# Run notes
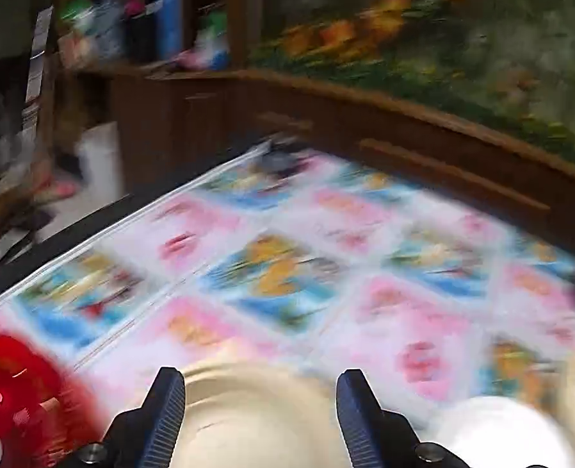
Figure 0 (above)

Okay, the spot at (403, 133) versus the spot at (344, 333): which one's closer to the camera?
The spot at (344, 333).
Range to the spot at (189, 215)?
50.2 cm.
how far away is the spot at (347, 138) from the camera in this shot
135.5 cm.
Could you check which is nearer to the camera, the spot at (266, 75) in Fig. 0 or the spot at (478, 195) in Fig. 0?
The spot at (478, 195) in Fig. 0.
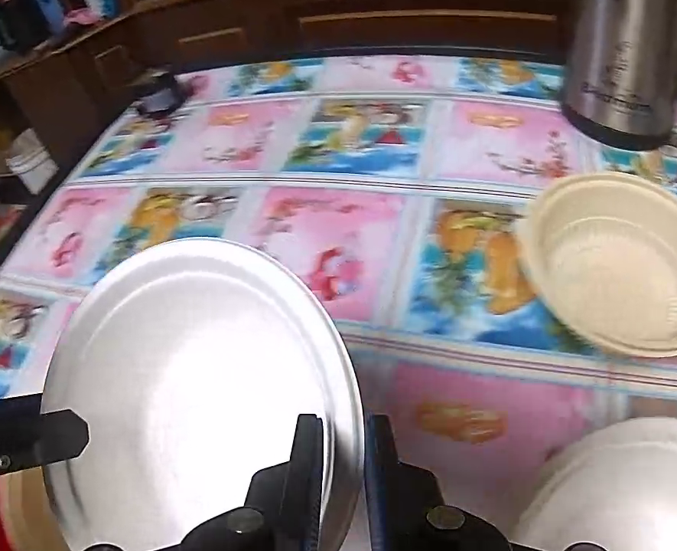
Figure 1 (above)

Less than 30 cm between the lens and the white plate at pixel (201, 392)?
Yes.
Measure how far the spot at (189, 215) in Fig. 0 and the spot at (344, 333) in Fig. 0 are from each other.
26.0 cm.
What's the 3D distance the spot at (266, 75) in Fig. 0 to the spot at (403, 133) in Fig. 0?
55.3 cm.
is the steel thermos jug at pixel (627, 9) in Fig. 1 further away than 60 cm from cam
No.
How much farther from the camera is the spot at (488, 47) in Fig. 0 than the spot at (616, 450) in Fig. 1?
87.8 cm.
